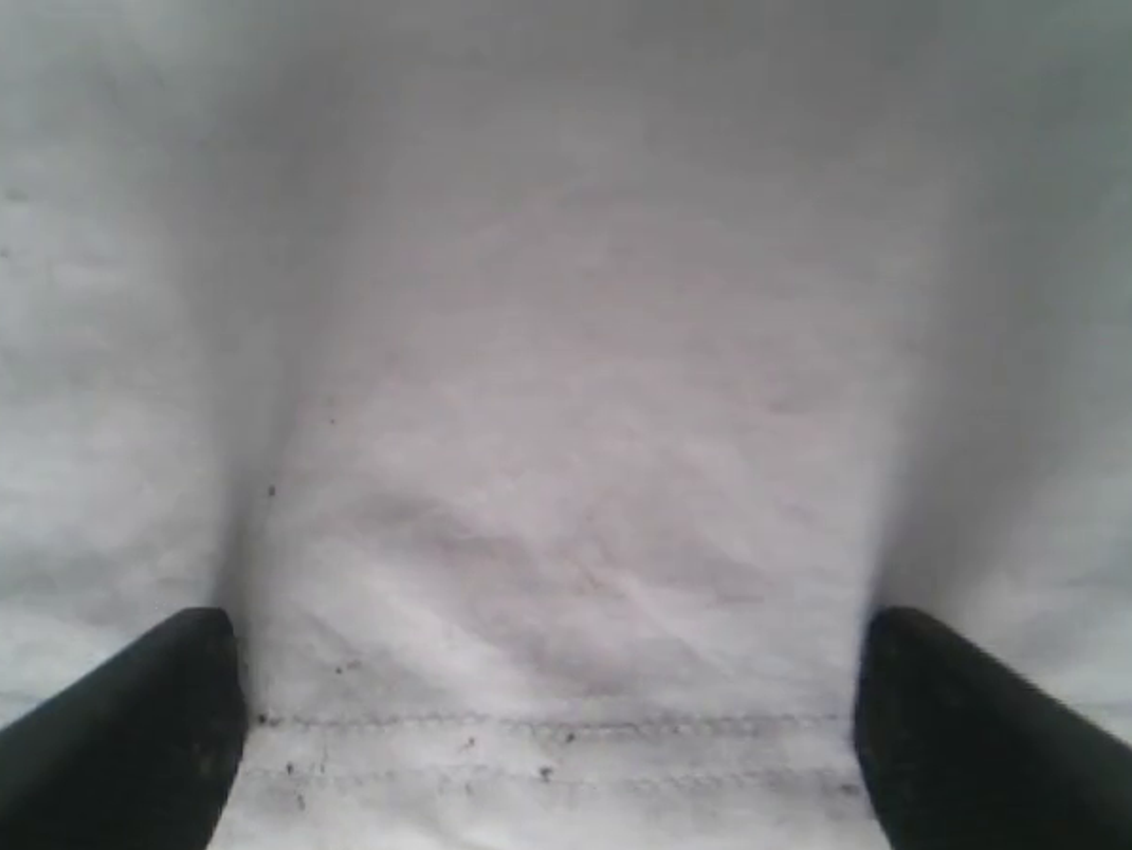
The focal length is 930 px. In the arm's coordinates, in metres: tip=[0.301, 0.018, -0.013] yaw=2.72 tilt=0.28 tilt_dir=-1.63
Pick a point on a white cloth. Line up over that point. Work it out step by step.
White cloth: pixel (566, 331)
Going straight down, the gripper lands at: (544, 667)
Gap right in the image: about 0.003 m
Gap up in the image: about 0.043 m
Image right, in the arm's axes = (cos(yaw), sin(yaw)) = (cos(2.72), sin(2.72)) = (-0.912, 0.409)
Image up, in the arm's axes = (-sin(yaw), cos(yaw)) = (-0.409, -0.912)
Move = gap right * image right + gap up * image up = 0.003 * (-0.912, 0.409) + 0.043 * (-0.409, -0.912) = (-0.020, -0.038) m
Goal = tip + move = (0.301, 0.018) + (-0.020, -0.038) = (0.281, -0.020) m
Distance to move = sqrt((-0.020)^2 + (-0.038)^2) = 0.043 m
Lined up to begin with (within 0.02 m)? 0.043 >= 0.02, so no
